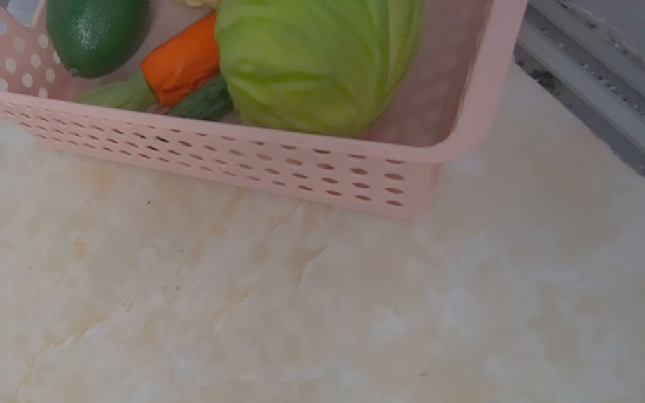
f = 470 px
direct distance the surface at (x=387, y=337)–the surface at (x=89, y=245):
0.191 m
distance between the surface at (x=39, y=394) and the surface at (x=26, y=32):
0.219 m
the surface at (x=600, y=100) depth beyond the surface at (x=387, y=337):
0.067 m
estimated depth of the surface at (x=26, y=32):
0.279 m
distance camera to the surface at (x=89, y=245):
0.286 m
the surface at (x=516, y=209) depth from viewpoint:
0.268 m
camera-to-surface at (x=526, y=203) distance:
0.268 m
